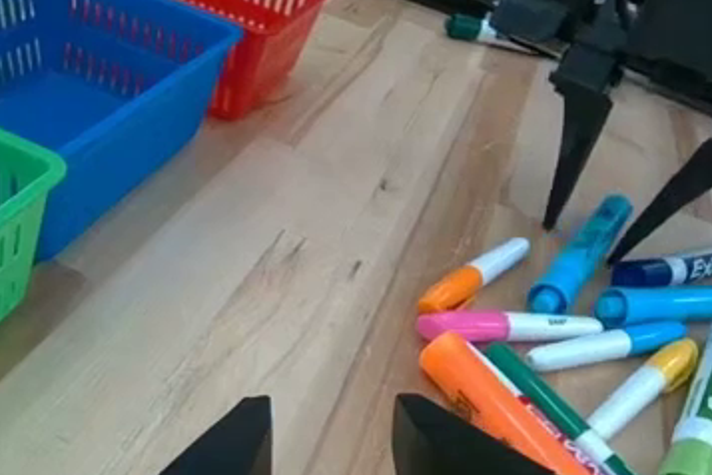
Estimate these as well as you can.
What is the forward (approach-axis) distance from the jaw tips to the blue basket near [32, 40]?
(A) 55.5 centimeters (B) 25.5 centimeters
B
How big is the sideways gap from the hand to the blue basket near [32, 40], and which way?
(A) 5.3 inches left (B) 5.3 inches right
A
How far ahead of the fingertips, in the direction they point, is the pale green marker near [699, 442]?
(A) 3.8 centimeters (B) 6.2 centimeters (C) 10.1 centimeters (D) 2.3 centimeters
C
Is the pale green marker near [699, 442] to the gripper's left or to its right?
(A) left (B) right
B
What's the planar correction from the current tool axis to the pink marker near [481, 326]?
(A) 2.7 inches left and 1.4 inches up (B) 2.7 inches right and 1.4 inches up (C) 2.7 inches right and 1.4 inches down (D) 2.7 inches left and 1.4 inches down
C
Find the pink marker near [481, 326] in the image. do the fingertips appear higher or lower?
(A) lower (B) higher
A
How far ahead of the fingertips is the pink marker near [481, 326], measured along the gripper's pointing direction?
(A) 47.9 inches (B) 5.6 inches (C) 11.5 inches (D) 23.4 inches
B
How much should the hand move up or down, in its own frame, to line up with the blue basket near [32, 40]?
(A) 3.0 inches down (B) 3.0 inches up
B
